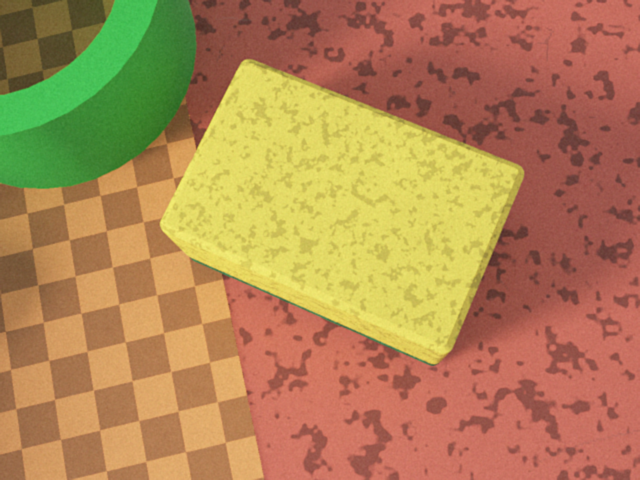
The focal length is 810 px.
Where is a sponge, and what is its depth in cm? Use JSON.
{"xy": [343, 210], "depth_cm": 22.2}
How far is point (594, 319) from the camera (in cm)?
25.2
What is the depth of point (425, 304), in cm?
21.5
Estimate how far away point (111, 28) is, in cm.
23.2
